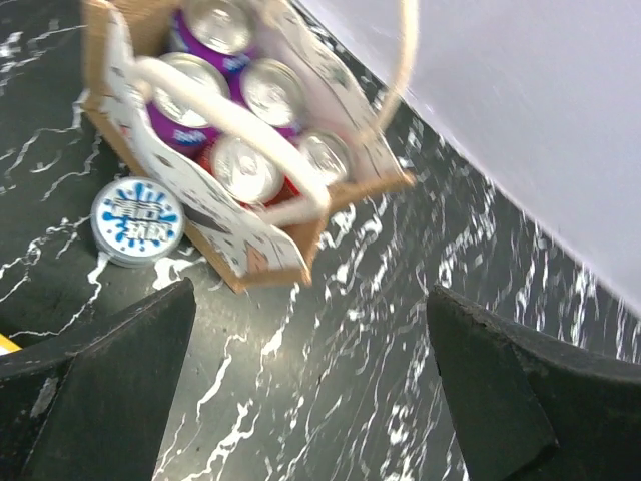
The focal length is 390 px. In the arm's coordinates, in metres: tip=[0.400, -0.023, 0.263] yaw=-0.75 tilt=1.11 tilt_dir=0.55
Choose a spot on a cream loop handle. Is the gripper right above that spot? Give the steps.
Cream loop handle: at (384, 119)
Going straight down, the gripper lands at: (182, 302)
Gap right in the picture: about 0.096 m
Gap up in the picture: about 0.126 m
Picture right, in the arm's axes = (cos(yaw), sin(yaw)) = (cos(-0.75), sin(-0.75)) = (0.732, -0.682)
Picture up, in the arm's axes = (-sin(yaw), cos(yaw)) = (0.682, 0.732)
Move = gap right * picture right + gap up * picture up = 0.096 * (0.732, -0.682) + 0.126 * (0.682, 0.732) = (0.156, 0.027) m
Target = tip + move = (0.400, -0.023) + (0.156, 0.027) = (0.556, 0.004) m
Distance to move = sqrt(0.156^2 + 0.027^2) = 0.158 m
Lined up (within 0.02 m)? 0.158 >= 0.02, so no
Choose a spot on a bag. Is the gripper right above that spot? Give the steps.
Bag: at (252, 248)
Going straight down, the gripper lands at: (182, 302)
Gap right in the picture: about 0.035 m
Gap up in the picture: about 0.043 m
Picture right, in the arm's axes = (cos(yaw), sin(yaw)) = (cos(-0.75), sin(-0.75)) = (0.732, -0.682)
Picture up, in the arm's axes = (-sin(yaw), cos(yaw)) = (0.682, 0.732)
Move = gap right * picture right + gap up * picture up = 0.035 * (0.732, -0.682) + 0.043 * (0.682, 0.732) = (0.055, 0.008) m
Target = tip + move = (0.400, -0.023) + (0.055, 0.008) = (0.455, -0.015) m
Distance to move = sqrt(0.055^2 + 0.008^2) = 0.056 m
Lined up (within 0.02 m)? 0.056 >= 0.02, so no
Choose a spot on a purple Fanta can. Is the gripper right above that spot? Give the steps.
Purple Fanta can: at (267, 87)
Going straight down, the gripper lands at: (182, 302)
Gap right in the picture: about 0.031 m
Gap up in the picture: about 0.163 m
Picture right, in the arm's axes = (cos(yaw), sin(yaw)) = (cos(-0.75), sin(-0.75)) = (0.732, -0.682)
Picture up, in the arm's axes = (-sin(yaw), cos(yaw)) = (0.682, 0.732)
Move = gap right * picture right + gap up * picture up = 0.031 * (0.732, -0.682) + 0.163 * (0.682, 0.732) = (0.134, 0.098) m
Target = tip + move = (0.400, -0.023) + (0.134, 0.098) = (0.534, 0.075) m
Distance to move = sqrt(0.134^2 + 0.098^2) = 0.166 m
Lined up (within 0.02 m)? 0.166 >= 0.02, so no
